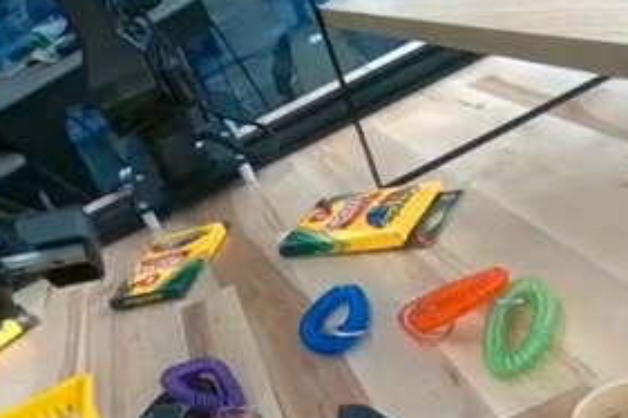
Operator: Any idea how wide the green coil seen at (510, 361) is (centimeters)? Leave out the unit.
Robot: 3.2
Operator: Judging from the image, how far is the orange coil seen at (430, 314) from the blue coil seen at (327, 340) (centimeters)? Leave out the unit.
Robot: 5.8
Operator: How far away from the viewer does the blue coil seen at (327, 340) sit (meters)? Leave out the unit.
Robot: 0.406
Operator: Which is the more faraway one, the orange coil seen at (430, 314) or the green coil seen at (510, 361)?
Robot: orange coil
